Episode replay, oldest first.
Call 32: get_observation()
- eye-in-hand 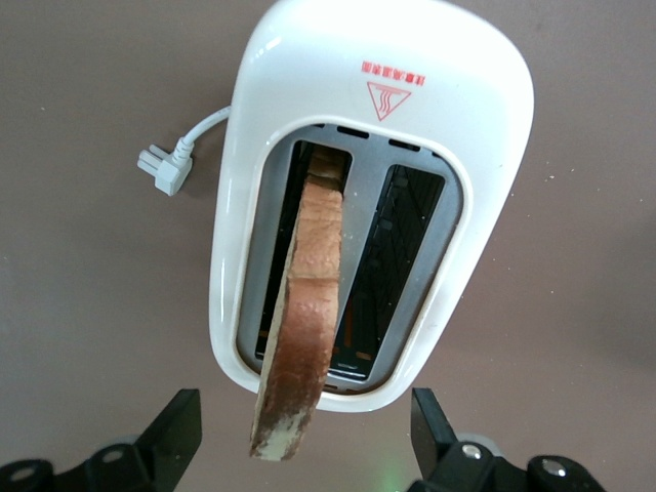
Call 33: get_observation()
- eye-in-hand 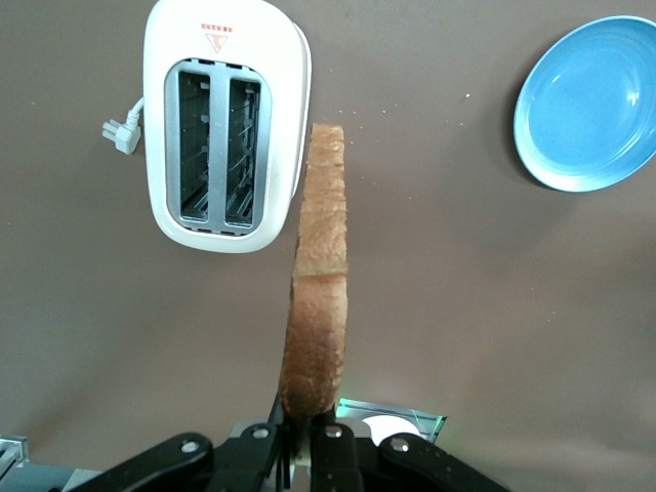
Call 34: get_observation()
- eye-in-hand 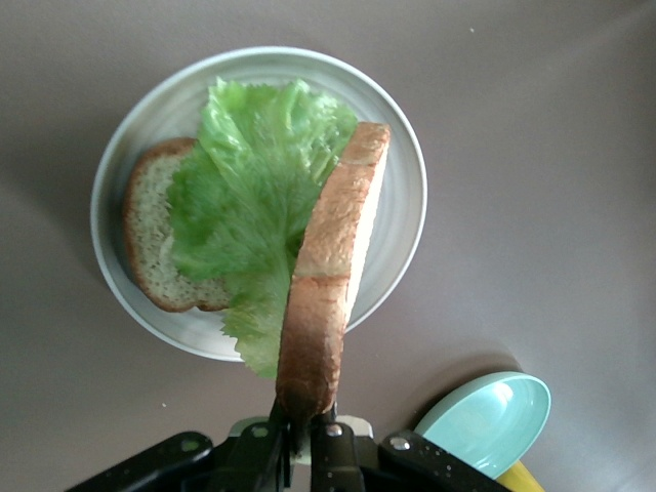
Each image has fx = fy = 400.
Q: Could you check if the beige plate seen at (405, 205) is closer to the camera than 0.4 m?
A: yes
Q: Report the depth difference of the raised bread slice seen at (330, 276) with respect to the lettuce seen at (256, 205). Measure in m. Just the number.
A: -0.045
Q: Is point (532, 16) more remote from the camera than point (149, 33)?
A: yes
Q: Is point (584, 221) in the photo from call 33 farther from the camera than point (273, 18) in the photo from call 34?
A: yes
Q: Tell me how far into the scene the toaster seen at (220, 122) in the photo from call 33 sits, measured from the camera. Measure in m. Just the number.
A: 0.336
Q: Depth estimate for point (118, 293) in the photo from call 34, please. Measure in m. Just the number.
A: 0.217
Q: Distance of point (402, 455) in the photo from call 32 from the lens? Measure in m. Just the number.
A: 0.517
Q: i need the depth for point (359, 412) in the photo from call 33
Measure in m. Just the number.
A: 0.696
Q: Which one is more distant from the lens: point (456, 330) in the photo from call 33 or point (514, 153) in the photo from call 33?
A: point (456, 330) in the photo from call 33
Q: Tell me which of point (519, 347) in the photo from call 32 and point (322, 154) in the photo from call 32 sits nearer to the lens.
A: point (322, 154) in the photo from call 32
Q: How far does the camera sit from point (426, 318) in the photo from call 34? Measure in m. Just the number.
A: 0.358
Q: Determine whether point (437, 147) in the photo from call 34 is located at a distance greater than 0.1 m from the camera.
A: yes
